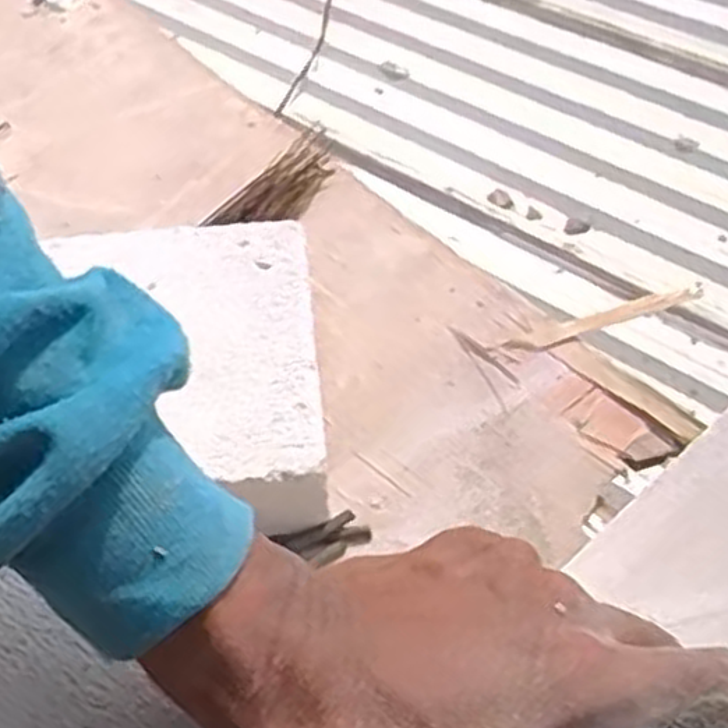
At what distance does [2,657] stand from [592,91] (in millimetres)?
2596

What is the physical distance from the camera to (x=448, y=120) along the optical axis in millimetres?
2774

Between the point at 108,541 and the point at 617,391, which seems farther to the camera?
the point at 617,391

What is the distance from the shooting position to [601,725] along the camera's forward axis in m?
0.234

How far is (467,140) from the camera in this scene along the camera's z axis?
2.831 m

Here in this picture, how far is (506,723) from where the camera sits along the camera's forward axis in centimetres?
23.0

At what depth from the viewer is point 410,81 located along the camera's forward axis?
2.752 metres

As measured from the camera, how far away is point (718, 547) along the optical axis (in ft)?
1.711

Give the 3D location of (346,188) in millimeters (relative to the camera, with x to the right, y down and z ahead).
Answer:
(-14, -137, 799)

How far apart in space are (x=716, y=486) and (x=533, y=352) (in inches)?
7.05

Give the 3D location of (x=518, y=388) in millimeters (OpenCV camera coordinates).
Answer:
(100, 16, 661)

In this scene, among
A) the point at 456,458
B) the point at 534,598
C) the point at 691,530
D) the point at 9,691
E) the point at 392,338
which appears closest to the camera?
the point at 534,598

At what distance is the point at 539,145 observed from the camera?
274.2cm

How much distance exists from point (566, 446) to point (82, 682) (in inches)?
16.12

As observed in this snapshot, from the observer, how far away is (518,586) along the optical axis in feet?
0.841

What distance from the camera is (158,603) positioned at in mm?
224

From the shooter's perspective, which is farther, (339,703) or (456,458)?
(456,458)

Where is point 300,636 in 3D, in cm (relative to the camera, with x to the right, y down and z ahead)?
(-1.5, 6.5, 23.9)

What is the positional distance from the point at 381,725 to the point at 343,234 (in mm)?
570

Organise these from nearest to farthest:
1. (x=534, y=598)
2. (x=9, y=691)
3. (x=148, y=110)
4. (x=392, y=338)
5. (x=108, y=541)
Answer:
(x=108, y=541), (x=534, y=598), (x=9, y=691), (x=392, y=338), (x=148, y=110)

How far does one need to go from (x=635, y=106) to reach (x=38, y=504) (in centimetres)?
272.4

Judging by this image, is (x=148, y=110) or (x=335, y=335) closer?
(x=335, y=335)

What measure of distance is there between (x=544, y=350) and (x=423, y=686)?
46.5cm
